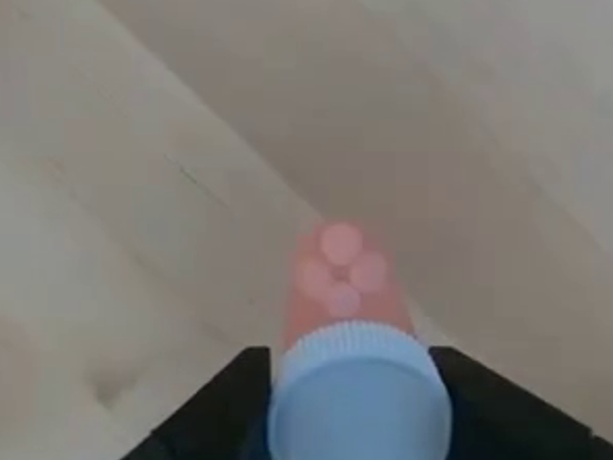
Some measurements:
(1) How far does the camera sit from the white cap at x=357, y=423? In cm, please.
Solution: 8.1 cm
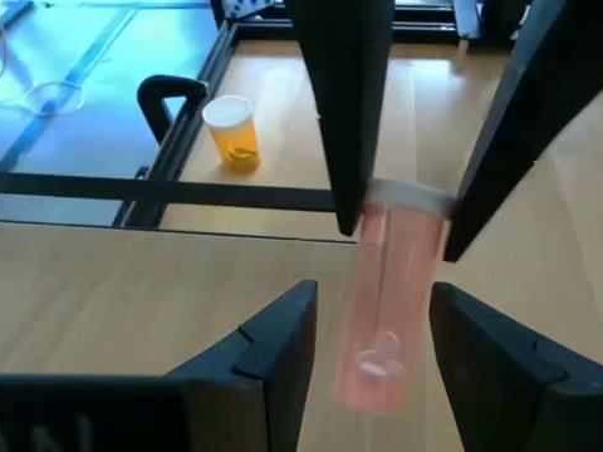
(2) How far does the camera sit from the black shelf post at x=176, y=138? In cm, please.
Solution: 43.5 cm
